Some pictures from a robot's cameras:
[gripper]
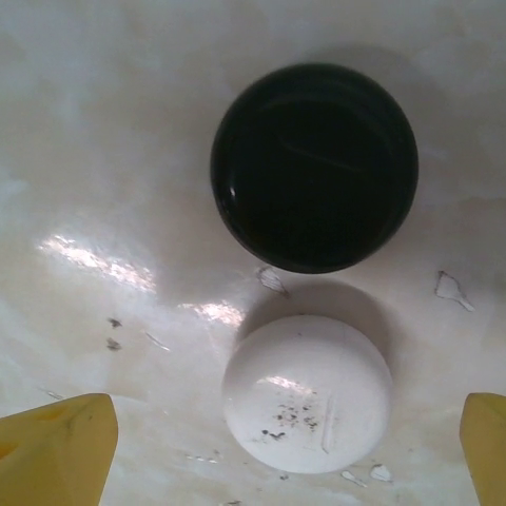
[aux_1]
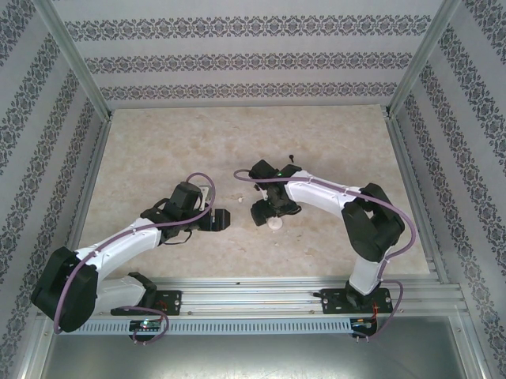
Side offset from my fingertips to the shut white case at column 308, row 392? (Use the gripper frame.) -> 0.2 in right
